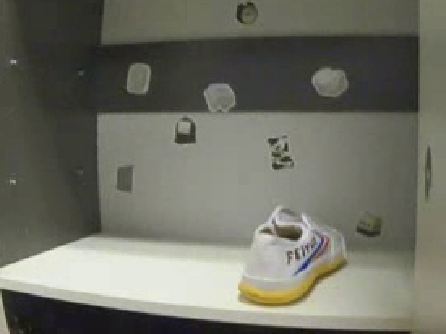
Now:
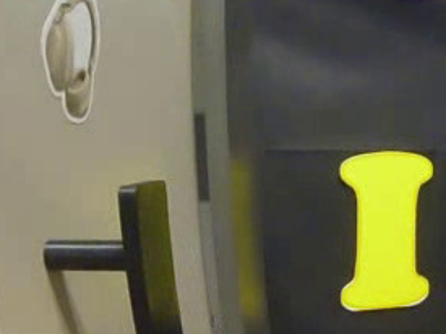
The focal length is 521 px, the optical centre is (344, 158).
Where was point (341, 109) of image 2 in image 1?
out of view
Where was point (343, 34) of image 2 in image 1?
out of view
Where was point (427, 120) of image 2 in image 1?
out of view
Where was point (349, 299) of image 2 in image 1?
out of view
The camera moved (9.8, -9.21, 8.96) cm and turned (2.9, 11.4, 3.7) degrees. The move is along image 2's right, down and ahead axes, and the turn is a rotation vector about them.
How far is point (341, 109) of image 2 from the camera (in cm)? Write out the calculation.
Same point in image 1: out of view, so can't triangulate
Depth ≈ 88.5 cm
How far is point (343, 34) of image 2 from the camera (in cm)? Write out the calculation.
Same point in image 1: out of view, so can't triangulate
Depth ≈ 89.1 cm
